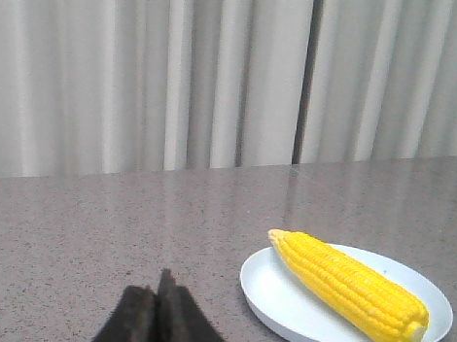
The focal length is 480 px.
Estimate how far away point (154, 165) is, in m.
0.844
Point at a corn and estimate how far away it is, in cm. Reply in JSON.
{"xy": [347, 288], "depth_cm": 41.4}
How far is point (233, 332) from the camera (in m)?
0.411
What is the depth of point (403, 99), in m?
0.897
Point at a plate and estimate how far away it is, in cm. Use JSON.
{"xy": [279, 302], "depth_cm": 45.0}
